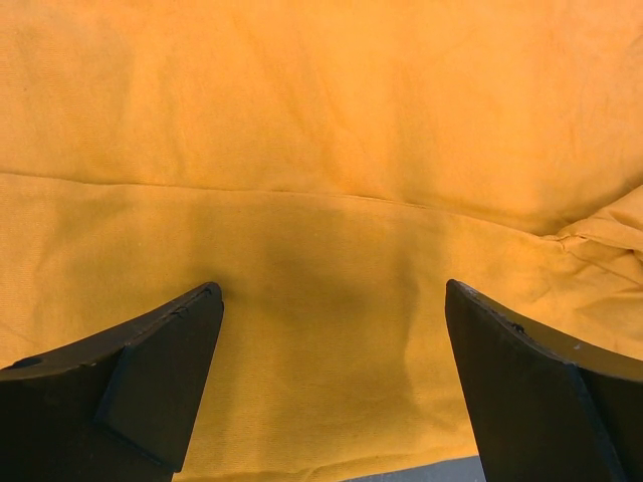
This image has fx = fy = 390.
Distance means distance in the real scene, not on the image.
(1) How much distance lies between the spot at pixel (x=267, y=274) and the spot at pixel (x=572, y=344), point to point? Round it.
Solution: 10 centimeters
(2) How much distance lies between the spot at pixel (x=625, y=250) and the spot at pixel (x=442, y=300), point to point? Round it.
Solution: 9 centimeters
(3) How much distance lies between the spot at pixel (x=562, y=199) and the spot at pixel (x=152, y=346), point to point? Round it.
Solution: 19 centimeters
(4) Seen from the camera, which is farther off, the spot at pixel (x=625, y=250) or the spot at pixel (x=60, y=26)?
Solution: The spot at pixel (x=625, y=250)
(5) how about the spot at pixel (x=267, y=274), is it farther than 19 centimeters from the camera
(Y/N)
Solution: N
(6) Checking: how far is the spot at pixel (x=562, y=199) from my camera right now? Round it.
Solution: 19 centimeters
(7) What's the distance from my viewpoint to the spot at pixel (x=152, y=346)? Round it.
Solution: 10 centimeters
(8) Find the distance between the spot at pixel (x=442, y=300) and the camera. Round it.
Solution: 17 centimeters
